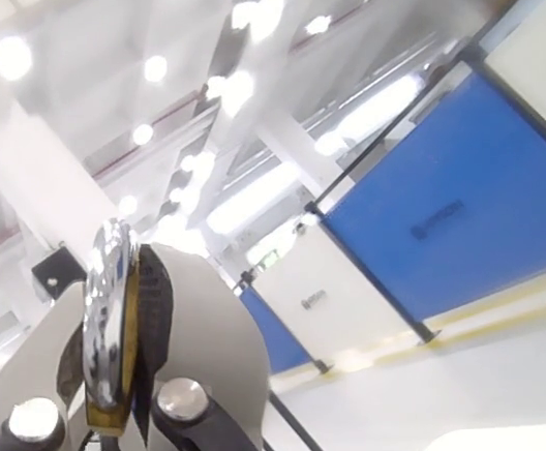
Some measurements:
> how far the point at column 41, row 215 from the point at column 533, row 118
In m, please.
2.29m
> how far the point at column 312, row 248 from the point at column 539, row 226
In m, please.
1.29m
> how far the point at column 314, row 119 from the point at column 301, row 103
In m, please.
0.27m
